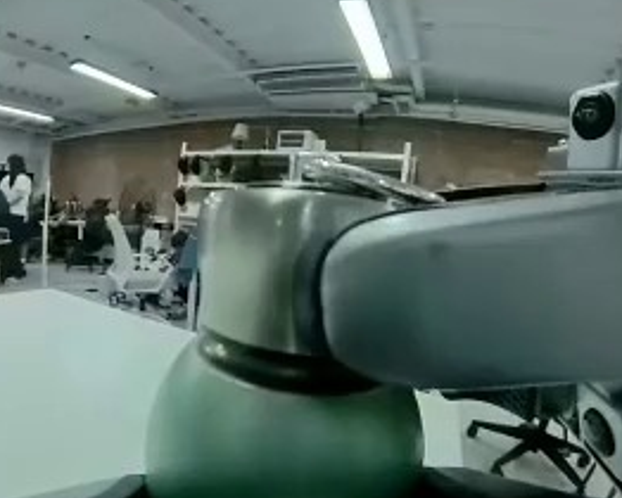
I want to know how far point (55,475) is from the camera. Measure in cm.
13.9 cm.
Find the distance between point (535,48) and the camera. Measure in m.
2.898 m.
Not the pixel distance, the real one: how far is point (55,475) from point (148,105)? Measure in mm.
5841 mm.
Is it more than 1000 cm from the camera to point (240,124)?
No.
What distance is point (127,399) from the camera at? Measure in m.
0.234 m.
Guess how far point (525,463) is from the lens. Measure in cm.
138.2 cm.
